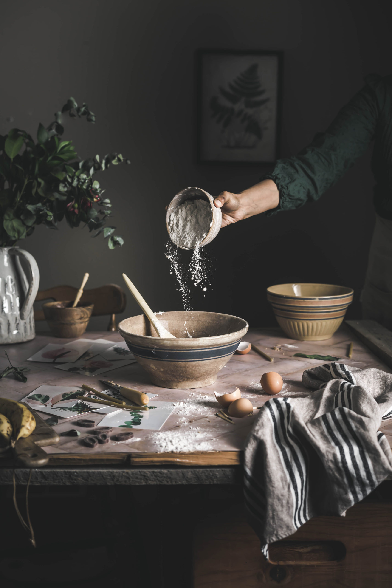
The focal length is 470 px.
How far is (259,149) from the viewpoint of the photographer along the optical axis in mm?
2297

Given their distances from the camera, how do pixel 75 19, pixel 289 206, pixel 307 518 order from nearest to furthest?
pixel 307 518, pixel 289 206, pixel 75 19

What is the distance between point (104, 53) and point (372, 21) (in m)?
1.30

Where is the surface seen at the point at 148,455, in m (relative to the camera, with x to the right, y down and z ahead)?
(-0.08, 0.27, 0.78)

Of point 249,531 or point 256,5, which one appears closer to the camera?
point 249,531

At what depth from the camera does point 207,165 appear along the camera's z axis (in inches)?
91.7

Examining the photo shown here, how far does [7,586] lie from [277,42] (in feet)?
7.83

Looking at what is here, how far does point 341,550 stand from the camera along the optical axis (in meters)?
0.89

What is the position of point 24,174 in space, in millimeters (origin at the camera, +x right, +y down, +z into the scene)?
(-520, -362, 1432)

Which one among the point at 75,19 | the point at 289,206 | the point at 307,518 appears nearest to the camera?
the point at 307,518

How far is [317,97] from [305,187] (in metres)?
1.07

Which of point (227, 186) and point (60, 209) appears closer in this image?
point (60, 209)

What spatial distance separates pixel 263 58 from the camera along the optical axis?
7.36 ft

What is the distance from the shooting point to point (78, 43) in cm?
225

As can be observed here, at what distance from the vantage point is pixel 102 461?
0.78 meters

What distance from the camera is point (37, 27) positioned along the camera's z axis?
223 centimetres

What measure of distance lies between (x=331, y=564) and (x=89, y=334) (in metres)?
1.05

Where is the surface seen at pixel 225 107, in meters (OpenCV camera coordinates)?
(0.14, -0.89, 2.25)

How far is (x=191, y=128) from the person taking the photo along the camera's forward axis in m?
2.31

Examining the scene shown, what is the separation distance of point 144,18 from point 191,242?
5.03 ft

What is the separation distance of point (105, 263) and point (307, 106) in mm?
1275

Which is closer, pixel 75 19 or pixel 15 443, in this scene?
pixel 15 443

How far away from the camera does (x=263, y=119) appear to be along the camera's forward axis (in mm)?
2279
